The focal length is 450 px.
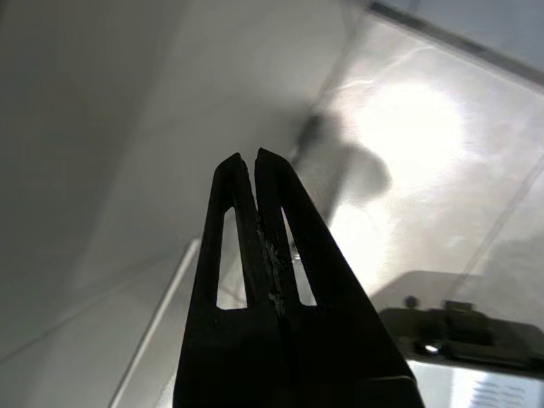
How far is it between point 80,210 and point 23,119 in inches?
3.38

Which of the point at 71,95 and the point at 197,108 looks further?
the point at 197,108

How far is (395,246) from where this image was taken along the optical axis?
90.2 centimetres

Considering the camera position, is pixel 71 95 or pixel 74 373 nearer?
pixel 71 95

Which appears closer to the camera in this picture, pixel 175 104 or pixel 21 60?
pixel 21 60

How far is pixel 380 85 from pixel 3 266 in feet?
2.513

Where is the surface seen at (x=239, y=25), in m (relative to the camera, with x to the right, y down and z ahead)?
(-0.024, -0.129, 0.321)

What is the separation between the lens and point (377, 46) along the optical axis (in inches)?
33.21

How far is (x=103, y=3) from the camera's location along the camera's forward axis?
18.3cm

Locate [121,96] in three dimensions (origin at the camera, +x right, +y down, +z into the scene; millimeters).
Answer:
(-80, -57, 231)

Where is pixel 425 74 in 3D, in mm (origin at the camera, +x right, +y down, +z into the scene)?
(270, -233, 834)

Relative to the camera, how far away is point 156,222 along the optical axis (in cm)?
36.7

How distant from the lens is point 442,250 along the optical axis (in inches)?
34.79

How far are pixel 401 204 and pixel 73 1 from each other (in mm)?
790

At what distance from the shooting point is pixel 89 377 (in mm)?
409

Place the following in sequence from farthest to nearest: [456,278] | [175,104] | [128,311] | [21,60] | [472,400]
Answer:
[456,278] > [472,400] > [128,311] > [175,104] > [21,60]

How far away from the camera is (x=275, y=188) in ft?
0.393

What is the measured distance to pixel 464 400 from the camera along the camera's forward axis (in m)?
0.639

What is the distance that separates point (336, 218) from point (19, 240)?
0.749 m

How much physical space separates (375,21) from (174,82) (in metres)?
0.669

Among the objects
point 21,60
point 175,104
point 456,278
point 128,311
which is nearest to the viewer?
point 21,60

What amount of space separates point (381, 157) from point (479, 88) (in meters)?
0.198

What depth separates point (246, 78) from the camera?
38.8cm
